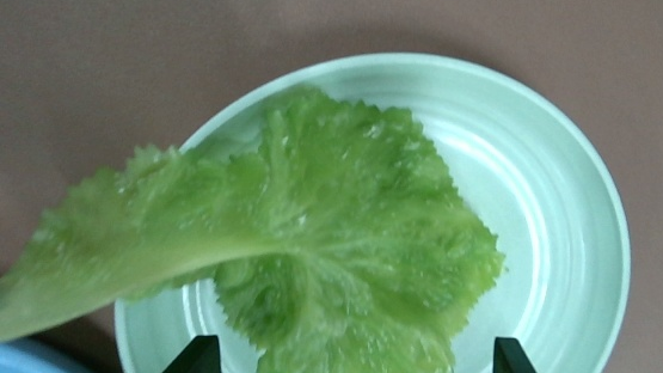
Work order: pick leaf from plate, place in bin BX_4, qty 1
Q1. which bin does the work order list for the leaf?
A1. The work order lists bin BX_4.

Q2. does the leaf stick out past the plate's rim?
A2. Yes, on the left side.

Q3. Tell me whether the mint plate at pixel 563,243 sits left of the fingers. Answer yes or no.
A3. No.

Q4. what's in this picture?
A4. A wrist or gripper camera view of a frilly lettuce leaf lying partly over a pale round plate, with dark gripper tips at the bottom edge and a bit of something blue in the lower left corner.

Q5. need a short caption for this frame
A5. A green lettuce leaf over a pale green plate on a brown surface.

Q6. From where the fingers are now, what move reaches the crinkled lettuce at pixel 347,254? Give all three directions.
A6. Approximately 0.3 centimeters to the left, 4.1 centimeters up and 0.6 centimeters back.

